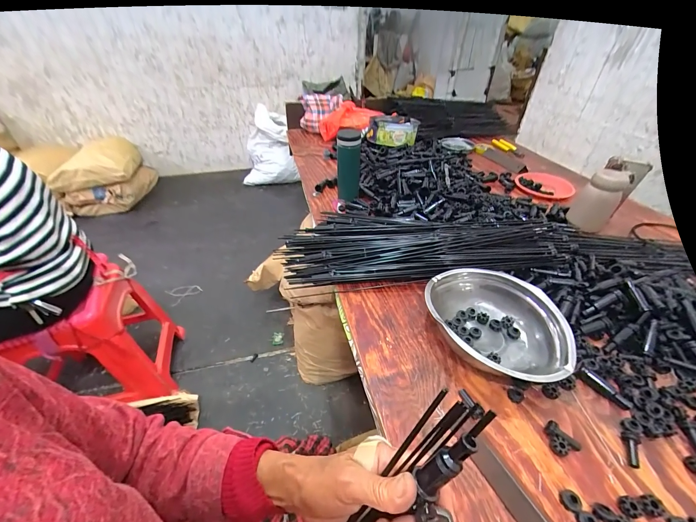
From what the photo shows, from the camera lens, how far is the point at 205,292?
172.6cm

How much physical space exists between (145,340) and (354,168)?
1.32 metres

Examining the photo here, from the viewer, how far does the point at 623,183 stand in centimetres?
68.9

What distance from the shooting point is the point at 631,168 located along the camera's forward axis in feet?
2.28

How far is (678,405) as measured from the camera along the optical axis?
39.7cm

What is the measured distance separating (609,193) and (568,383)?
20.98 inches

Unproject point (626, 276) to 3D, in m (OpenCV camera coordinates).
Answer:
(0.513, 0.029, 0.541)

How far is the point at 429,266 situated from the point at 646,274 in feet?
1.40

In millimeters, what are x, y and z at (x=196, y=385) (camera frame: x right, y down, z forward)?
(-635, 519, 1229)

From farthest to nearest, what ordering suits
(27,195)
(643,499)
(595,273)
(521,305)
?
1. (27,195)
2. (595,273)
3. (521,305)
4. (643,499)

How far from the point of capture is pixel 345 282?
0.58 meters

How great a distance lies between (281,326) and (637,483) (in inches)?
51.03

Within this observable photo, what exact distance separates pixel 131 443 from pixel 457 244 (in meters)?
0.57

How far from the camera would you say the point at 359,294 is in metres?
0.56

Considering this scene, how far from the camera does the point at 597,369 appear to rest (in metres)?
0.44

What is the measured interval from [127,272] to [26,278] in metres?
0.34

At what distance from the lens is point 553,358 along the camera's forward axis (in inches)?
16.16

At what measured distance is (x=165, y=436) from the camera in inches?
12.13

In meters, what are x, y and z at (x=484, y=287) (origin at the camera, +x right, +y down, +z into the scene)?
(0.245, 0.048, 0.526)

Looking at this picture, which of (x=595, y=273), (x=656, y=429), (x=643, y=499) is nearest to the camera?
(x=643, y=499)

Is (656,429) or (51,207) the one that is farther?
(51,207)

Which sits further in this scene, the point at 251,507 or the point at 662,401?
the point at 662,401

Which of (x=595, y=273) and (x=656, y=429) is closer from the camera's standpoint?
(x=656, y=429)
